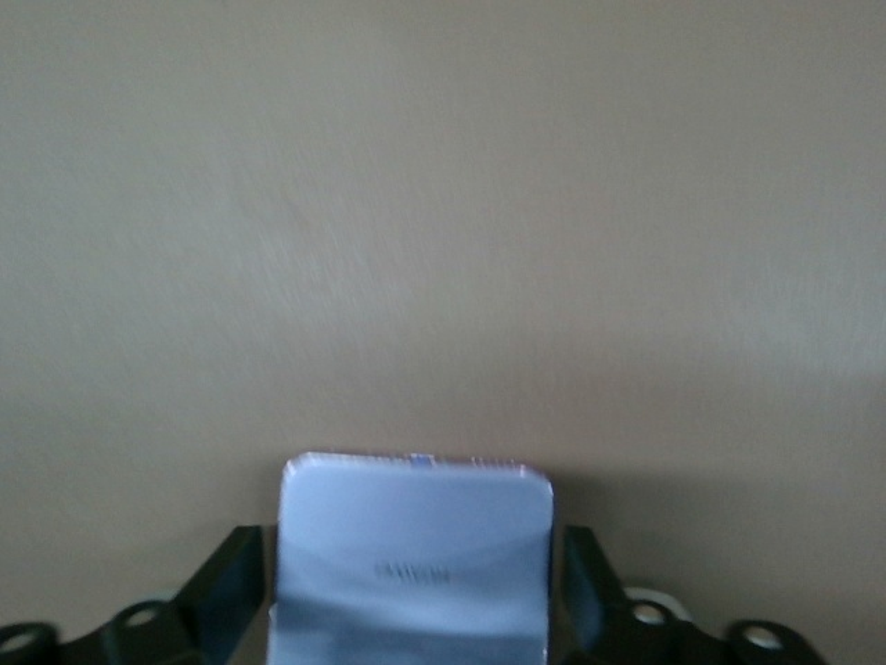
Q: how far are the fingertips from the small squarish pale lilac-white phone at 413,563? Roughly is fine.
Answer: 1 in
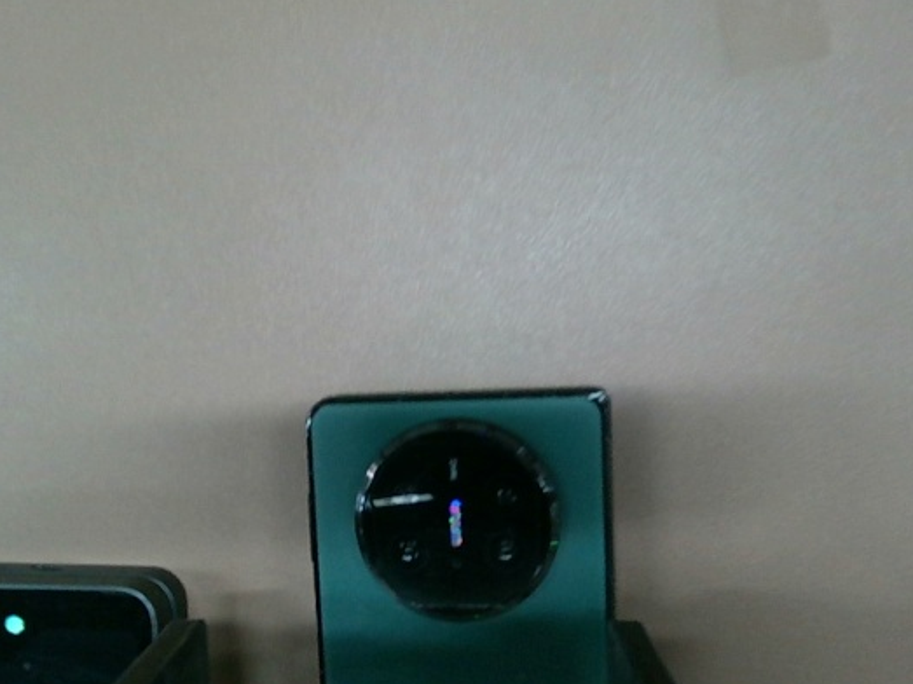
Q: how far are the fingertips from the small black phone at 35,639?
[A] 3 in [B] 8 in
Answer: [A] 3 in
